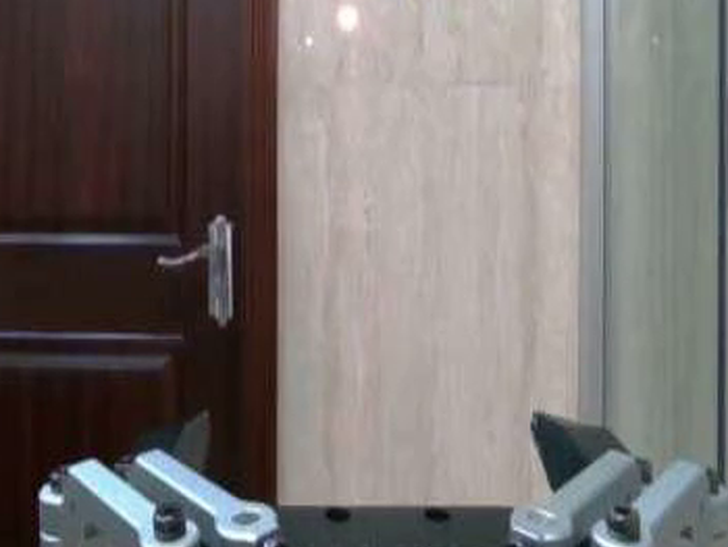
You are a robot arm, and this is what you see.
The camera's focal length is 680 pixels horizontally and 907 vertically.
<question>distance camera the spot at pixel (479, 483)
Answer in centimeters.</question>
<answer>About 114.3 centimeters.</answer>
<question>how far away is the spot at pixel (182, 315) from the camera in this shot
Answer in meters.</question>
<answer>About 1.223 meters.</answer>
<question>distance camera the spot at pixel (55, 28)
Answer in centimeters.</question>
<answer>About 120.0 centimeters.</answer>
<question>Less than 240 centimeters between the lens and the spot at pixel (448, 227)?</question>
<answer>Yes.</answer>
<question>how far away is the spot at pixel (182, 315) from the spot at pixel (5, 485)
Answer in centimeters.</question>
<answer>About 40.5 centimeters.</answer>
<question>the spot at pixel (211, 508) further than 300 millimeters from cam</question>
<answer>No.</answer>
